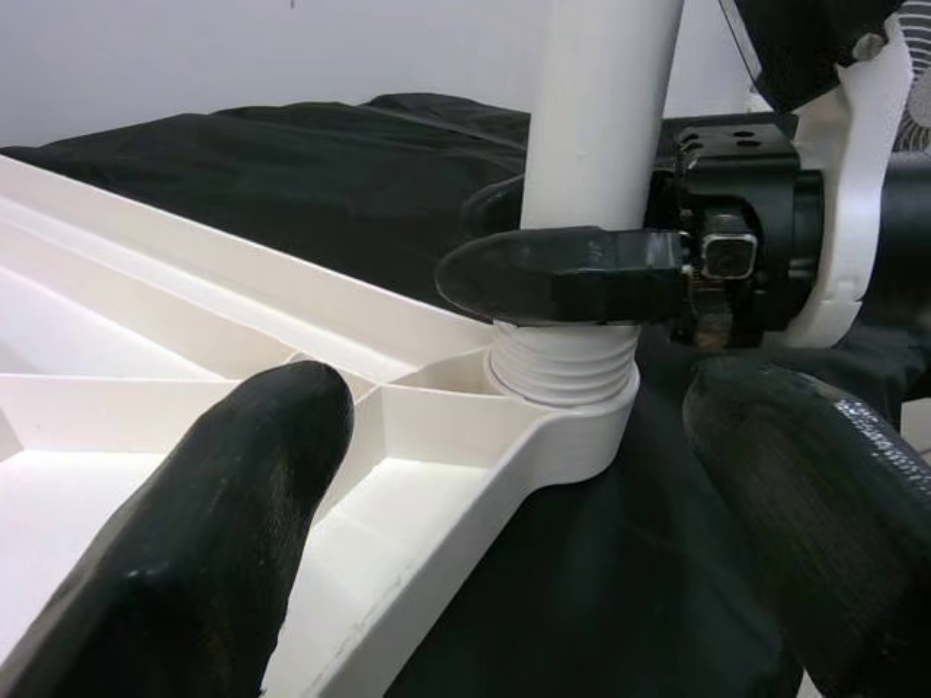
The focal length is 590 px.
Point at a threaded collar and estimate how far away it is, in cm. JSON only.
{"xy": [566, 365], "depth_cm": 17.6}
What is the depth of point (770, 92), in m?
0.146
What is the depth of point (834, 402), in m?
0.074
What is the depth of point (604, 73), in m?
0.141
